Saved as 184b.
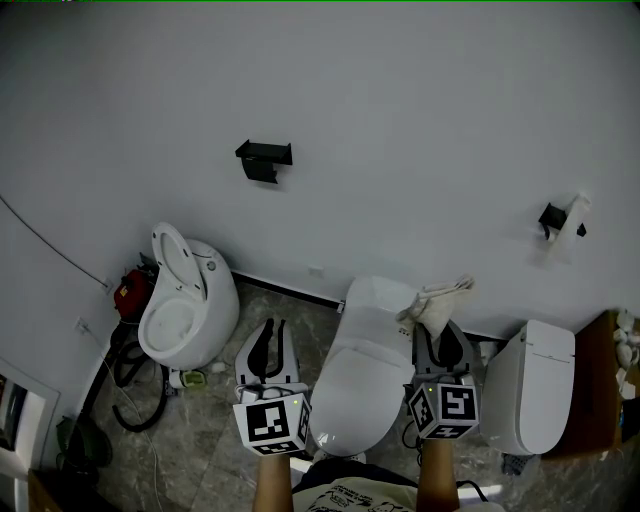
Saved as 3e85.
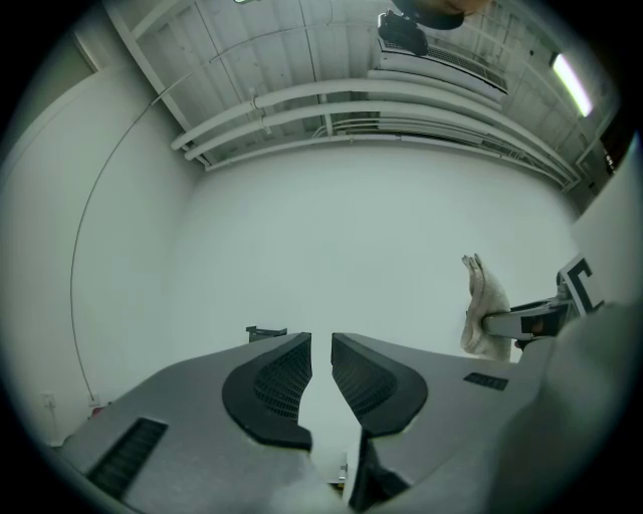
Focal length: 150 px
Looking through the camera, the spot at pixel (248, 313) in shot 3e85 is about 79.8 centimeters away.
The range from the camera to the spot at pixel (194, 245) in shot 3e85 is 103.6 centimeters.
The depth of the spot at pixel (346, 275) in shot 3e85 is 80.4 centimeters.
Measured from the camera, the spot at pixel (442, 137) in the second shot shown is 107.7 centimeters away.
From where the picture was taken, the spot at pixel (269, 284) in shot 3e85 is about 84.2 centimeters away.
